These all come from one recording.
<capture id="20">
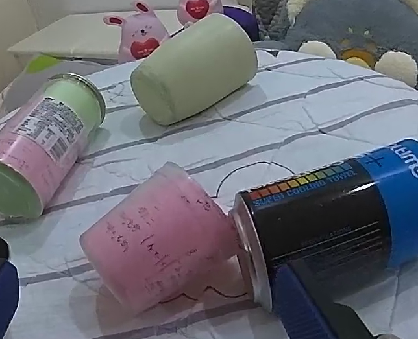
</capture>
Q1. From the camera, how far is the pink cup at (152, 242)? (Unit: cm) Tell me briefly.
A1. Estimated at 19.3 cm.

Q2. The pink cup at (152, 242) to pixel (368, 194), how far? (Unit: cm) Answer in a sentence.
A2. My estimate is 10.7 cm.

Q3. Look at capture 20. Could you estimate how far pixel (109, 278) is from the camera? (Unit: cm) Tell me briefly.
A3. Estimated at 19.2 cm.

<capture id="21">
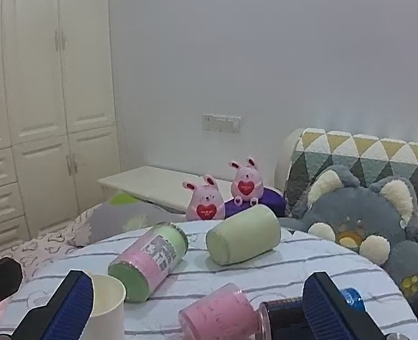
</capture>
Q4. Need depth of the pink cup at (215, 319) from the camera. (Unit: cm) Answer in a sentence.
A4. I'd estimate 30.8 cm.

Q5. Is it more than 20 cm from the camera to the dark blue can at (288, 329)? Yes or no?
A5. yes

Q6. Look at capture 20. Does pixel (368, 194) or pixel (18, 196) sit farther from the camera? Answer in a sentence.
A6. I'd go with pixel (18, 196).

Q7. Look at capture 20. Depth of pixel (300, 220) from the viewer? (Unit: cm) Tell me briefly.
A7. Maybe 17.8 cm.

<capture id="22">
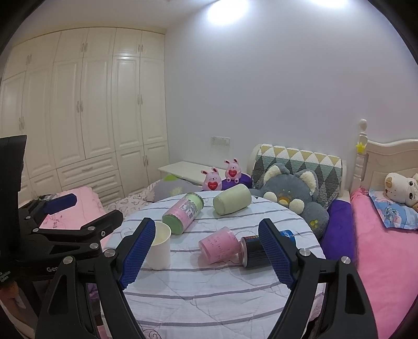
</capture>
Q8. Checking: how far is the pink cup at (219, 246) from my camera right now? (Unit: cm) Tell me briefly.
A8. Somewhere near 29.3 cm.

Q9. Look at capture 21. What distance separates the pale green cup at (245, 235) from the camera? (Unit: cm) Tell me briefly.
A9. 49.2 cm.

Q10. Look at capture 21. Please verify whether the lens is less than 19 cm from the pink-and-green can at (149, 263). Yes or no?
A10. no

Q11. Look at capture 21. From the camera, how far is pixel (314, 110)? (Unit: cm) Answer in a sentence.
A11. That's 133.5 cm.

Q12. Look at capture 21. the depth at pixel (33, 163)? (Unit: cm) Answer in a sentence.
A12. The depth is 184.5 cm.

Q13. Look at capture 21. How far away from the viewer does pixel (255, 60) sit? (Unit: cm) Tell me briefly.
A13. Somewhere near 146.6 cm.

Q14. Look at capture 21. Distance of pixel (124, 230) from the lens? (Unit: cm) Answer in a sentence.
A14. It's about 132.9 cm away.

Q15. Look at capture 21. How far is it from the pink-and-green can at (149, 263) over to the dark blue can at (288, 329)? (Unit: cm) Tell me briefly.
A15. approx 20.3 cm

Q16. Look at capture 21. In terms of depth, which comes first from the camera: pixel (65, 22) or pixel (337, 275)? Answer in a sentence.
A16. The nearer one is pixel (337, 275).

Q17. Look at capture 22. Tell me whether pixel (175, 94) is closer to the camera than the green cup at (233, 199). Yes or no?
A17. no

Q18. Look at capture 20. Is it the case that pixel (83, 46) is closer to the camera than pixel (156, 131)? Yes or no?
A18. no

